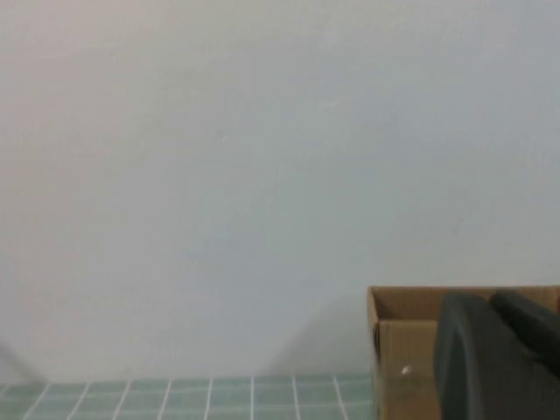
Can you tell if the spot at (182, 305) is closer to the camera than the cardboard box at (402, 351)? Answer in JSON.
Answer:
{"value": false}
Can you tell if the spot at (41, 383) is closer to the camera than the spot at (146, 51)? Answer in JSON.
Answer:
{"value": false}
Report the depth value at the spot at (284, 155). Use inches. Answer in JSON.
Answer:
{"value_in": 22.7}
